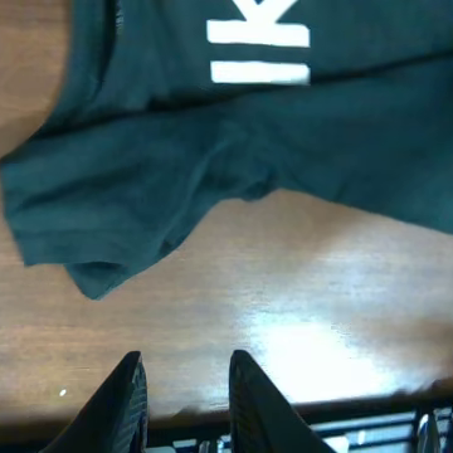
Q1. how far left or right do the fingers have to go to be in line with the sleeve at pixel (116, 215)
In millimetres, please.
A1. left 51mm

Q2. Distance from the jaw tips to the sleeve at pixel (116, 215) along the approach axis? In millimetres, please.
A2. about 183mm

